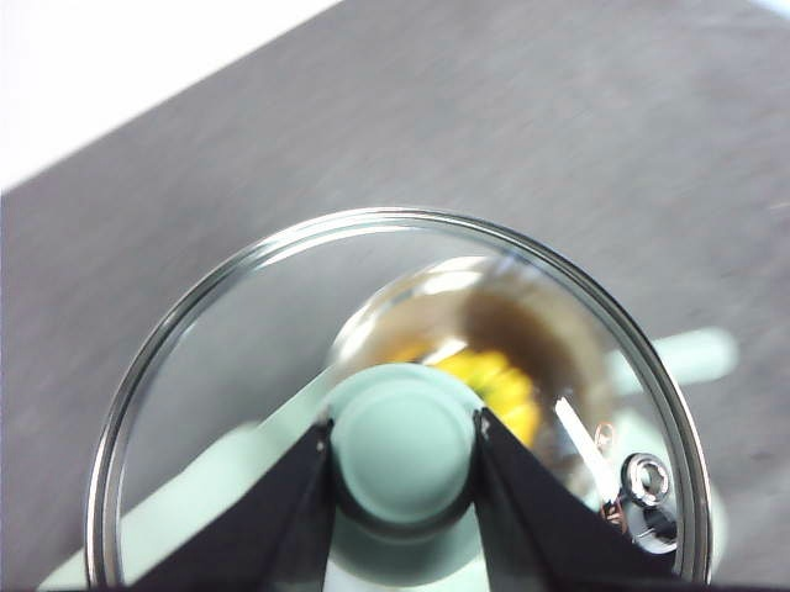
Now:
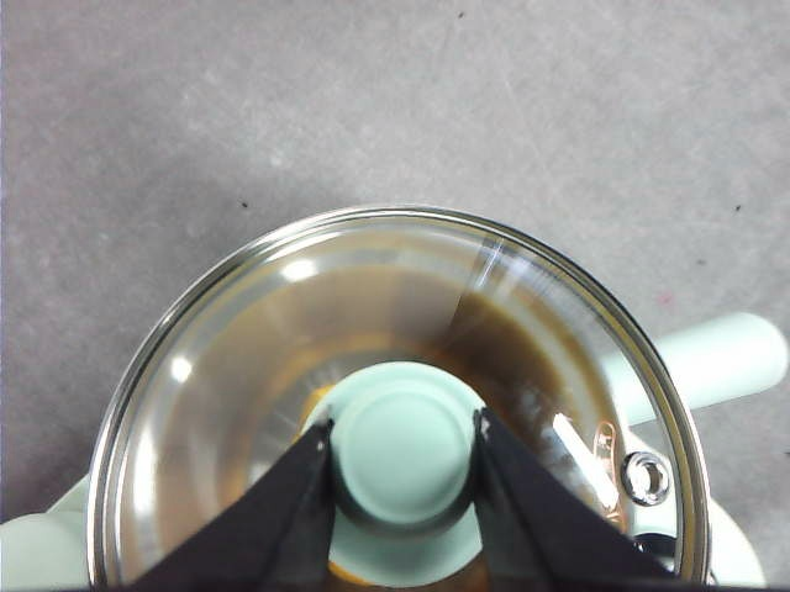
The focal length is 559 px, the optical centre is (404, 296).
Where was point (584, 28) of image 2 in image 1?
[612, 140]
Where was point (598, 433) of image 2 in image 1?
moved
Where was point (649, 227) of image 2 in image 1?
[656, 285]
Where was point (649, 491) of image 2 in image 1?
moved
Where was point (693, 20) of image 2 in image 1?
[696, 137]
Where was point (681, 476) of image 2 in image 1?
moved
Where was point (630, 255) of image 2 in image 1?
[641, 304]
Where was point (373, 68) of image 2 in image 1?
[455, 161]
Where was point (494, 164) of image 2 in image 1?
[541, 233]
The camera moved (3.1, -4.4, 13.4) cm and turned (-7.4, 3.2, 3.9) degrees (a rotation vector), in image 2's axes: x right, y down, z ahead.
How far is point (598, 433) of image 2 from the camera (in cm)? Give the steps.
In image 1: it moved, so can't triangulate
Depth by eye ≈ 14.8 cm
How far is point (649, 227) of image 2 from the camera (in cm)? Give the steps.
In image 1: (656, 285)
Lens distortion: small
Without the rotation = (656, 285) rotated by (7.4, -3.2, -3.9) degrees = (618, 197)
Parallax in x = 618 - 649 = -31 px
Pixels from centre = 618 - 404 = 214 px
Depth = (focal length * move right - pixels from centre * move ahead) / parallax = (559 * 3.1 - 214 * 13.4) / (-31) = (1732.9 - 2867.6) / (-31) = -1134.7 / (-31) = 36.6 cm
